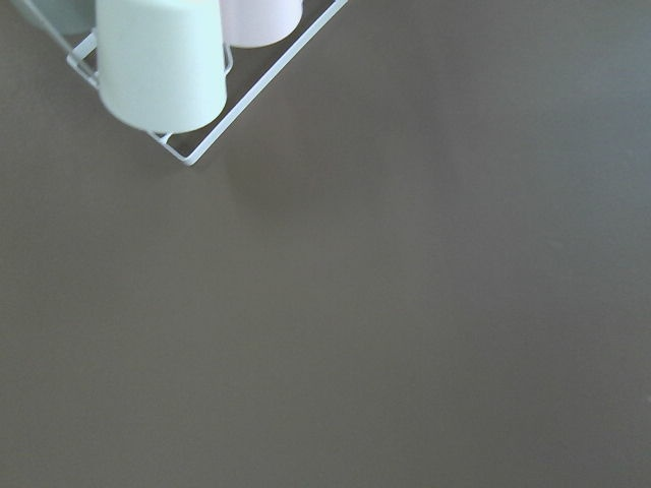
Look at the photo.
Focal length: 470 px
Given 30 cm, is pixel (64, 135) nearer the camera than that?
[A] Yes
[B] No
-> [B] No
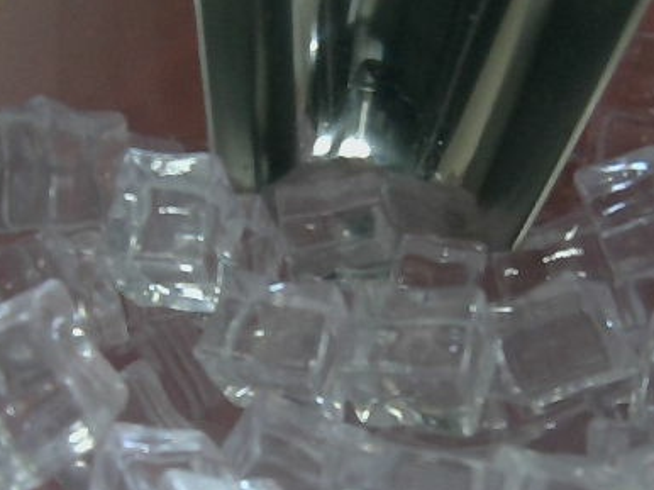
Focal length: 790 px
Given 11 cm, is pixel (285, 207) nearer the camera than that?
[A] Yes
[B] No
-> [B] No
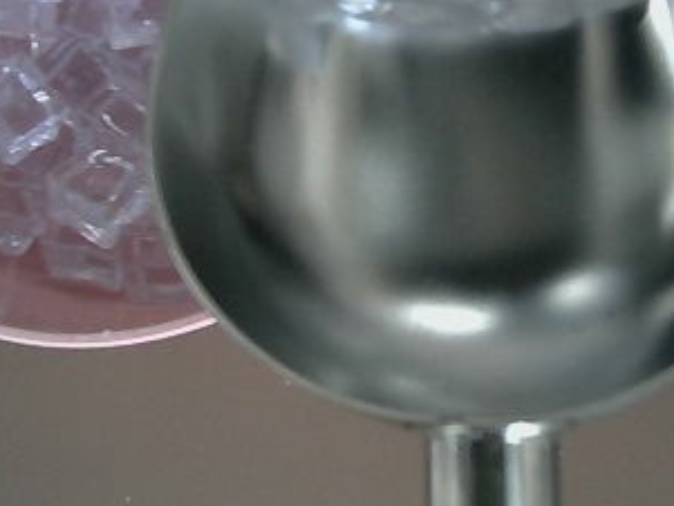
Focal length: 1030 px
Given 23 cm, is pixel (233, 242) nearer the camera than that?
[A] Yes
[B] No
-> [A] Yes
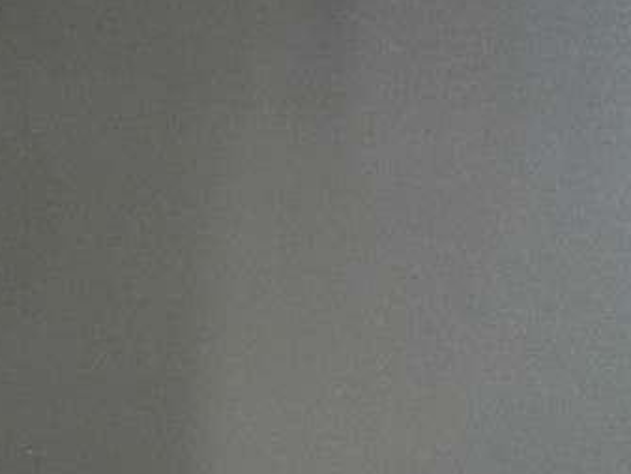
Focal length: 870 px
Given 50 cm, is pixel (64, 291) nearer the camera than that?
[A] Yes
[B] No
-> [A] Yes
